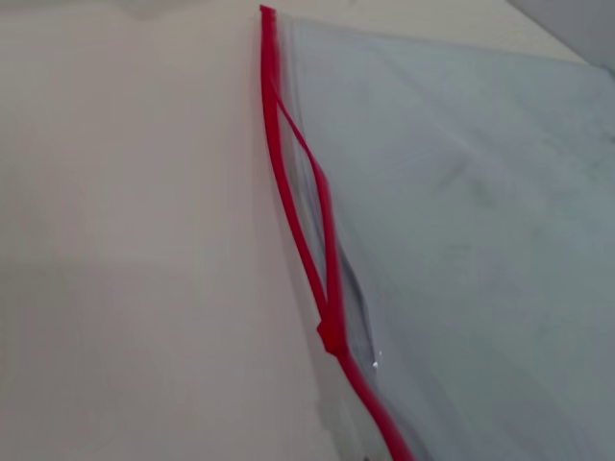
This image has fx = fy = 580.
Are the camera and the small slider seen at (329, 336) separated by more than 100 millimetres? Yes or no?

Yes

Distance of the zipper seen at (289, 202) from the lens? Roughly is fine. Write numbers in words.

Two hundred seventy-two millimetres

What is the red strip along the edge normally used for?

It is used to open and close the pouch.

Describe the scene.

A clear or pale plastic pouch with a red zip closure lies on a light, plain surface. The red strips are parted along part of the edge, so the closure is partly open. The image is slightly blurry.

how much farther is pixel (186, 204) compared to pixel (250, 375)
Roughly is fine. Write numbers in words.

Forty millimetres

Which of pixel (555, 420) or pixel (451, 163) is the shorter distance from the camera?

Pixel (555, 420)

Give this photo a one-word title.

Pouch

